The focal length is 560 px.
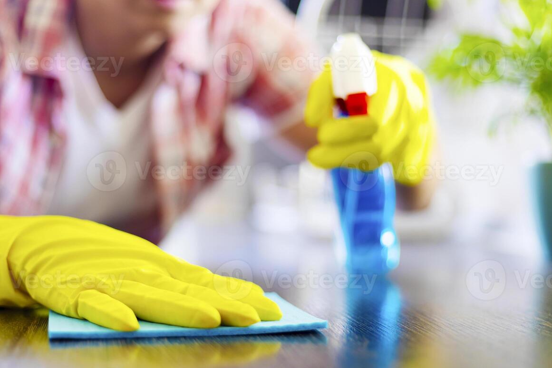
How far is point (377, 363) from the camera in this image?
0.37 m

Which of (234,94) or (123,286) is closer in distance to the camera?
(123,286)

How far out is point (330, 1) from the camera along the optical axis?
7.66 feet

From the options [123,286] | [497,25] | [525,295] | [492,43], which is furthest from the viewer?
[497,25]

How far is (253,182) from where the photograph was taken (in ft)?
7.51

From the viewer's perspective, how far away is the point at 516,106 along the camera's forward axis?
158 cm

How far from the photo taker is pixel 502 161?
2187 millimetres

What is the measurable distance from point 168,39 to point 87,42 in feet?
0.58

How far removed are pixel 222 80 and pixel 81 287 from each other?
934 mm

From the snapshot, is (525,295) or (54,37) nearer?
(525,295)

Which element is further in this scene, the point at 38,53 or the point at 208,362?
the point at 38,53

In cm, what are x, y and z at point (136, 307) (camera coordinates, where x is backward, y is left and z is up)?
(-47, 12, -10)

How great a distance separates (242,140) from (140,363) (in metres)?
1.68

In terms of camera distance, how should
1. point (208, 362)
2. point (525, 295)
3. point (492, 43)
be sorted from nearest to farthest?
1. point (208, 362)
2. point (525, 295)
3. point (492, 43)

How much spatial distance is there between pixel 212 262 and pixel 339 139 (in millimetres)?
327

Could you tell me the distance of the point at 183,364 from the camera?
37 centimetres

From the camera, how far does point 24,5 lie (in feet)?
3.76

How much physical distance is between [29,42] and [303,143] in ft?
2.14

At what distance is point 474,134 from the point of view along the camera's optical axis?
2.35 metres

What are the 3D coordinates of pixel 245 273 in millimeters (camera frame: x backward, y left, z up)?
(-823, 45, -130)

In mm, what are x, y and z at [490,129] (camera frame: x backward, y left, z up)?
(-1171, -442, 112)

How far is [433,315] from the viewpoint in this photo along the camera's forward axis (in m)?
0.54

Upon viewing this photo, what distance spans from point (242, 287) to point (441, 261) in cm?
62
